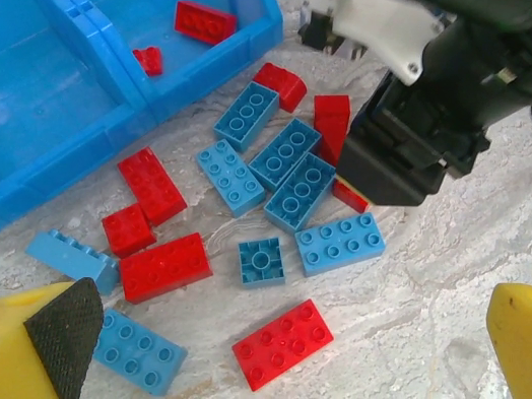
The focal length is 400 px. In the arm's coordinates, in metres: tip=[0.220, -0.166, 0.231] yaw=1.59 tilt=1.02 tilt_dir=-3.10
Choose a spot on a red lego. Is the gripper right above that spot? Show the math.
Red lego: pixel (295, 335)
Spot straight below the gripper: (303, 374)
Offset right in the image ≈ -0.005 m
Offset up in the image ≈ 0.022 m
Image right, in the arm's axes = (cos(yaw), sin(yaw)) = (cos(1.59), sin(1.59)) = (-0.019, 1.000)
Image up, in the arm's axes = (-sin(yaw), cos(yaw)) = (-1.000, -0.019)
Move = offset right × image right + offset up × image up = -0.005 × (-0.019, 1.000) + 0.022 × (-1.000, -0.019) = (-0.022, -0.005) m
Target = tip + move = (0.220, -0.166) + (-0.022, -0.005) = (0.198, -0.171) m
Length of the move = √((-0.022)² + (-0.005)²) = 0.023 m
Lined up (within 0.02 m)? 0.023 ≥ 0.02, so no
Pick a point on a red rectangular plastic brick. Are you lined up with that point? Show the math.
Red rectangular plastic brick: pixel (176, 264)
Spot straight below the gripper: (303, 374)
Offset right in the image ≈ -0.095 m
Offset up in the image ≈ 0.072 m
Image right, in the arm's axes = (cos(yaw), sin(yaw)) = (cos(1.59), sin(1.59)) = (-0.019, 1.000)
Image up, in the arm's axes = (-sin(yaw), cos(yaw)) = (-1.000, -0.019)
Move = offset right × image right + offset up × image up = -0.095 × (-0.019, 1.000) + 0.072 × (-1.000, -0.019) = (-0.070, -0.096) m
Target = tip + move = (0.220, -0.166) + (-0.070, -0.096) = (0.150, -0.262) m
Length of the move = √((-0.070)² + (-0.096)²) = 0.119 m
Lined up (within 0.02 m)? 0.119 ≥ 0.02, so no
